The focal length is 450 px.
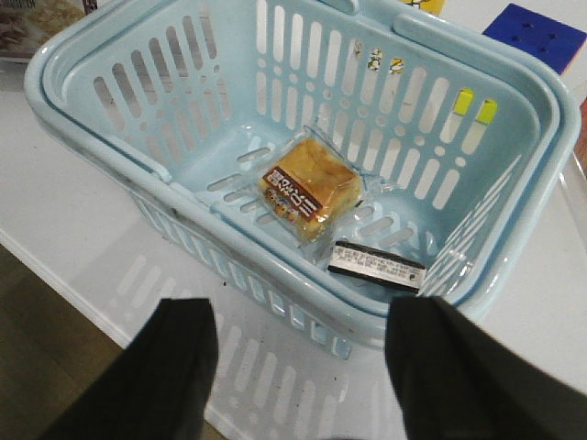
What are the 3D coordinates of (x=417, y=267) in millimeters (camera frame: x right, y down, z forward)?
(100, 45, 356)

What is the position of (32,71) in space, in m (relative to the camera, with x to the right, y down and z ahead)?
(-0.163, -0.087, 0.288)

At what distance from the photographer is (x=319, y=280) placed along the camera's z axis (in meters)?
0.214

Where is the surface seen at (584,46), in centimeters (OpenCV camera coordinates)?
(39.1, -21.7, 60.5)

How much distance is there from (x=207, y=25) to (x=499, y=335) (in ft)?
1.207

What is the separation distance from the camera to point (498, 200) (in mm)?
259

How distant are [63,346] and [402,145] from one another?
43.48 inches

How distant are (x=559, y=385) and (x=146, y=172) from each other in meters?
0.218

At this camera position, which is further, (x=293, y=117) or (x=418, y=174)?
(x=293, y=117)

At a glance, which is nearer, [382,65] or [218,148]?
[382,65]

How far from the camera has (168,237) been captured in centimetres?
42.5

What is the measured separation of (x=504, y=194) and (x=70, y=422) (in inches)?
9.56

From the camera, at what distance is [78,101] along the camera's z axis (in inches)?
12.35

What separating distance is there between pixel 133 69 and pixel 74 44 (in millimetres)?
53

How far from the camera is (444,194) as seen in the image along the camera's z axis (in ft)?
1.340

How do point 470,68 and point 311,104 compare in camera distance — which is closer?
point 470,68

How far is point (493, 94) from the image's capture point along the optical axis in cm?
31.9

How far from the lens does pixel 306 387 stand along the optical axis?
36.5 cm

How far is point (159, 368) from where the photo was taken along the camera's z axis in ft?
0.272

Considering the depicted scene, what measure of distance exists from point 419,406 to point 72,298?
1.279 ft

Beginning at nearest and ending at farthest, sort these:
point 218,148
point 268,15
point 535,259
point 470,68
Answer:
1. point 470,68
2. point 268,15
3. point 535,259
4. point 218,148

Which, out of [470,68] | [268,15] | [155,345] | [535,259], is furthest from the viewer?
[535,259]

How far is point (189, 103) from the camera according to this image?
425mm
